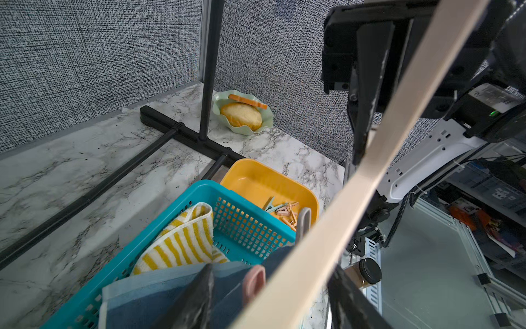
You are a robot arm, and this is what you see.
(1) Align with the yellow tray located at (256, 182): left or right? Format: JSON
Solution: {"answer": "left"}
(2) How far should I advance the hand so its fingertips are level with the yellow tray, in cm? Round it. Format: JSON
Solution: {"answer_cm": 38}
